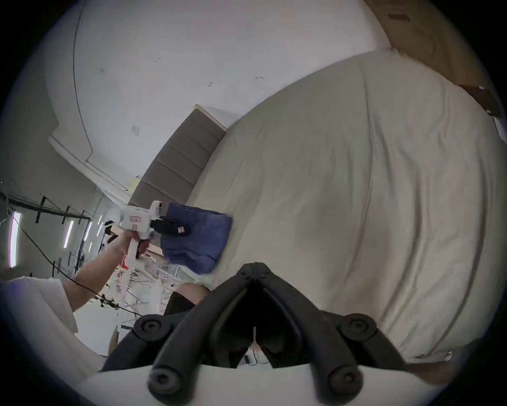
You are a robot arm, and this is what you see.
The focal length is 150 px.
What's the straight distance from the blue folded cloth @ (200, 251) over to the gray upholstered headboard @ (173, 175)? 722 mm
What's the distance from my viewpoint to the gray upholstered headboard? 930 mm
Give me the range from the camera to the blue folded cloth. 428 mm
